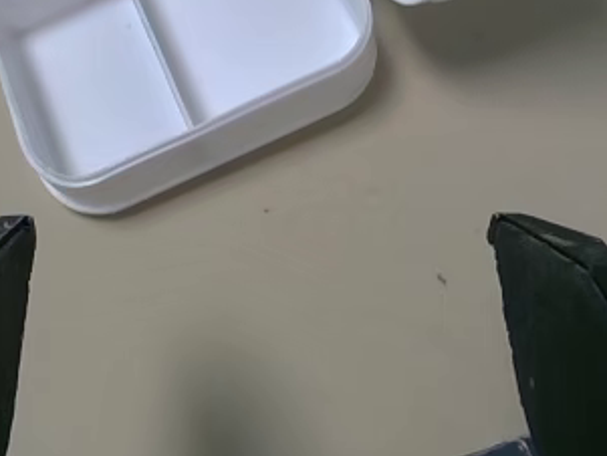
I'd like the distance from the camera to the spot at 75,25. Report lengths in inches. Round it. 8
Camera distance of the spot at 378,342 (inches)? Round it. 7
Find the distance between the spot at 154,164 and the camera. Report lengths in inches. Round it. 7
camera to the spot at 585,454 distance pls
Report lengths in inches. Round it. 4
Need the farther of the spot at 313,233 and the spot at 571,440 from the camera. spot at 313,233
